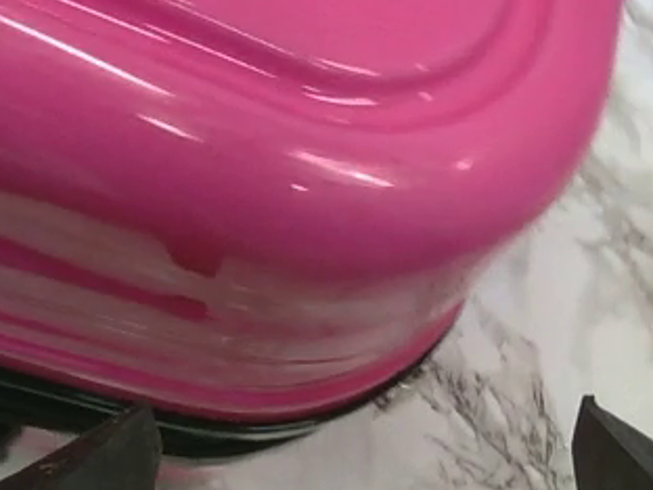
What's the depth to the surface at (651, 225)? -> Around 42.9 centimeters.
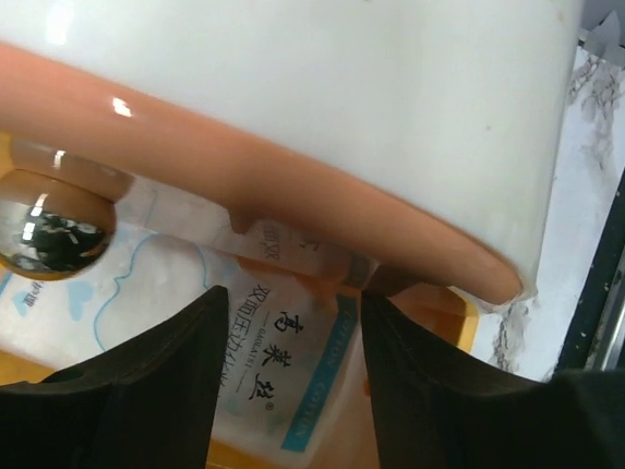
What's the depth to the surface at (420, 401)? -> Around 6.7 centimeters.
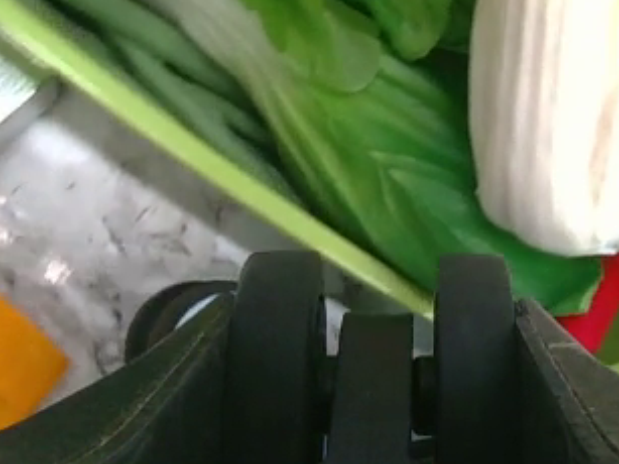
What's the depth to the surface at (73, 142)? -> Around 31.7 centimeters.
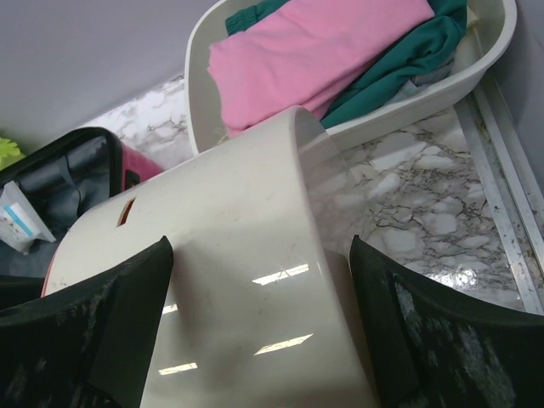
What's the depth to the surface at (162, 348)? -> Around 13.7 centimeters.
